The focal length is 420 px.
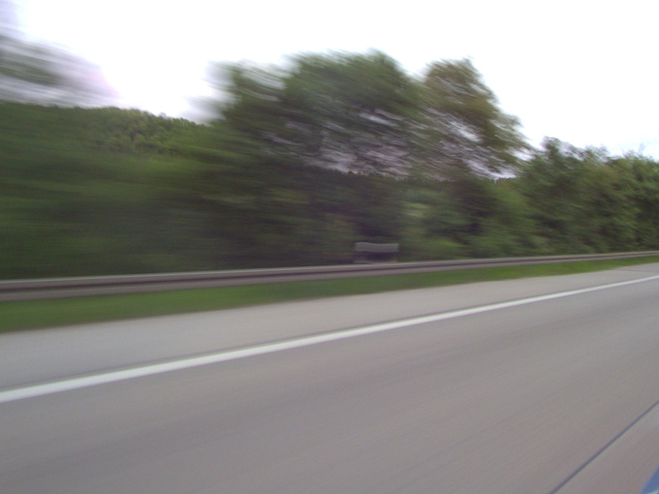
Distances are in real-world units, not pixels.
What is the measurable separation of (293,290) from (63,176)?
7.01 metres

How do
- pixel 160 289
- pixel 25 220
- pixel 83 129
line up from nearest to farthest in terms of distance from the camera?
pixel 160 289 < pixel 25 220 < pixel 83 129

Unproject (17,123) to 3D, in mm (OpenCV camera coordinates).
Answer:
(-8676, -3333, 12106)

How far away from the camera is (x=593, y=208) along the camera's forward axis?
32776 millimetres

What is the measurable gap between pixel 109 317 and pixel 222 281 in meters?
2.17

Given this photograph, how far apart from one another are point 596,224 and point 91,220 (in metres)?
34.3

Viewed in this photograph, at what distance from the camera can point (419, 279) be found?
1317cm

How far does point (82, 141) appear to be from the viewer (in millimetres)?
10767

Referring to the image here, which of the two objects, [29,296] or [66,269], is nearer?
[29,296]

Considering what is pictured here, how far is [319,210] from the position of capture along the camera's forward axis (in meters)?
17.9

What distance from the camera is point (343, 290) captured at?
11013 millimetres

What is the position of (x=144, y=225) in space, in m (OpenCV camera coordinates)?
(-5.29, -0.60, 12.31)

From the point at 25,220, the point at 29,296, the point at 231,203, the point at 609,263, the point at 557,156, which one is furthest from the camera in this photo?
the point at 557,156

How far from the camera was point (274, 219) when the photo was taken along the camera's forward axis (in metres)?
18.3

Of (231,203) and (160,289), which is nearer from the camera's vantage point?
(160,289)

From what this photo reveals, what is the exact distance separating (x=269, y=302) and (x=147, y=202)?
21.9 feet

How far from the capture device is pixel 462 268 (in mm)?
14952

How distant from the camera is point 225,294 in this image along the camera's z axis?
9467mm

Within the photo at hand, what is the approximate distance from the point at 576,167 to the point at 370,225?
1709cm

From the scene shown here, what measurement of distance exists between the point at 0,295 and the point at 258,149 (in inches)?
336

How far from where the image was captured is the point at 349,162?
18.1 m

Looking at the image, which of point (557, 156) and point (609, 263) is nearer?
point (609, 263)

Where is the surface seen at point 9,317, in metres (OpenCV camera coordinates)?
(-4.98, 1.06, 6.81)
